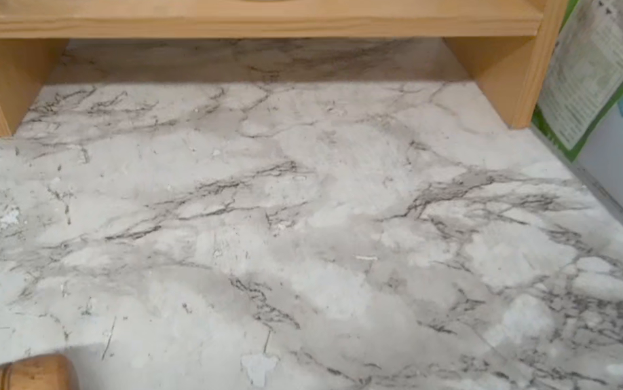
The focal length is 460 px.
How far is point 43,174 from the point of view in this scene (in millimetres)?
266

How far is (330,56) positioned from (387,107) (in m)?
0.09

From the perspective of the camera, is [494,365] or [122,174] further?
[122,174]

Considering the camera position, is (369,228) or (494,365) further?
(369,228)

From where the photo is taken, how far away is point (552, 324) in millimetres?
228

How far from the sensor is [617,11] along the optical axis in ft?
1.15

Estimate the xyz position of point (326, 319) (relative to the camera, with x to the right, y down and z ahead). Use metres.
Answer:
(0.006, 0.054, 0.214)

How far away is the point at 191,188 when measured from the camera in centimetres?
27.0

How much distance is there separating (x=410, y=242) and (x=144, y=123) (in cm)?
19.6

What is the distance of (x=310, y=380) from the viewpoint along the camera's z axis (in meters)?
0.19

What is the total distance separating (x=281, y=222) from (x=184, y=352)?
0.09 metres

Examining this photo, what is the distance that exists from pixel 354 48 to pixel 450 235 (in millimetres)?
222

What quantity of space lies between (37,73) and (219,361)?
272 millimetres

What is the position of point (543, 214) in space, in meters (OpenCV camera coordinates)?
(0.131, 0.011, 0.286)

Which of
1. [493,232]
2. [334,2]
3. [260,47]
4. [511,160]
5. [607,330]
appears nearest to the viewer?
[607,330]

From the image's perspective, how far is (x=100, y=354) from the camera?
0.608 feet

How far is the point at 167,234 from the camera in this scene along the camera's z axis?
0.24m

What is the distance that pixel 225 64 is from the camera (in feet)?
1.28

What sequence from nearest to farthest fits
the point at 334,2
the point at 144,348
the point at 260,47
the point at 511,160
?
the point at 144,348, the point at 334,2, the point at 511,160, the point at 260,47

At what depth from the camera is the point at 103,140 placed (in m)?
0.30

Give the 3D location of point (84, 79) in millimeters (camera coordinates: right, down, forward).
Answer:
(-187, -89, 354)

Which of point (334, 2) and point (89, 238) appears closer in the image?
point (89, 238)

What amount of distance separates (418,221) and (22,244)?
21.9cm
